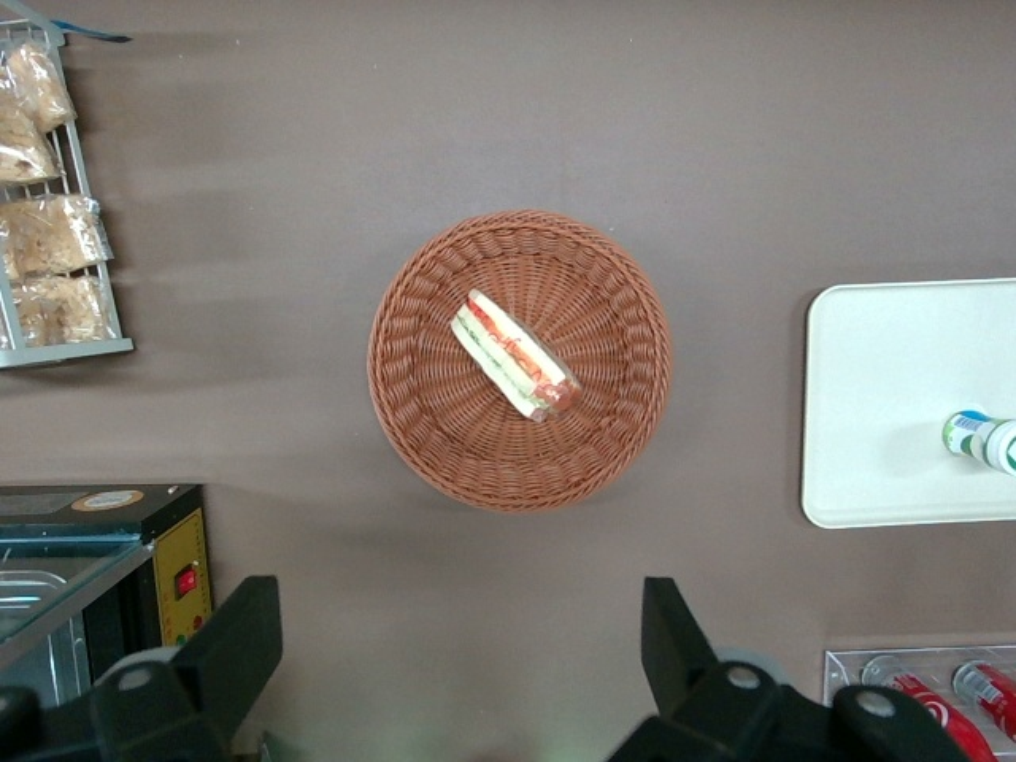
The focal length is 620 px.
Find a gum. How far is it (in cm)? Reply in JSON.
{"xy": [985, 440], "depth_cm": 59.9}
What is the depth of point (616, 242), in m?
0.61
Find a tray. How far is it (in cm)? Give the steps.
Position in the image: (889, 381)
Edges: (908, 283), (908, 524)
Span in the image = 524 − 283 = 241 px
Actual span ≈ 26.2 cm
Distance from the camera = focal length × actual span ÷ span in the image = 620 × 26.2 ÷ 241 = 67.4 cm
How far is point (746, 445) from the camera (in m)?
0.66
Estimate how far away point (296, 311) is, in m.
0.62
